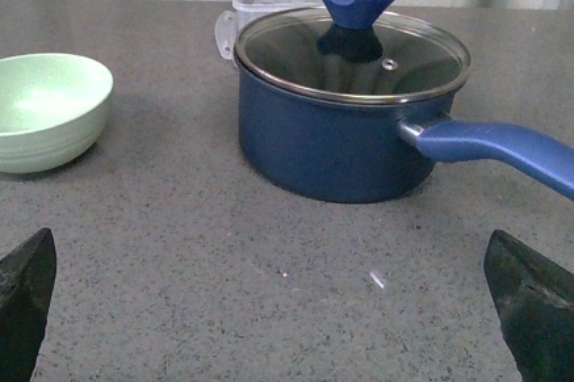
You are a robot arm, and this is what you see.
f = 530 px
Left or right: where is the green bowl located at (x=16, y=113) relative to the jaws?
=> left
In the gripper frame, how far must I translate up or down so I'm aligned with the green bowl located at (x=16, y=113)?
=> 148 millimetres down
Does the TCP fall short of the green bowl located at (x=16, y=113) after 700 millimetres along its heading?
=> nope
